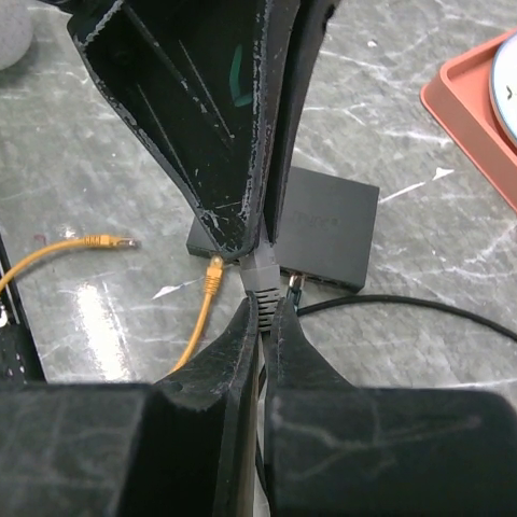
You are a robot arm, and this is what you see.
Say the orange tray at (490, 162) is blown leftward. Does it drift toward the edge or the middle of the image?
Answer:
the middle
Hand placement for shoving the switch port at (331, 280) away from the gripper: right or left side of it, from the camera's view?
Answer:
left
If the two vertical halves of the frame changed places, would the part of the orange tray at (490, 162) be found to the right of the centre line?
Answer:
no
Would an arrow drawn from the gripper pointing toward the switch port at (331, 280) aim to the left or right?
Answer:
right
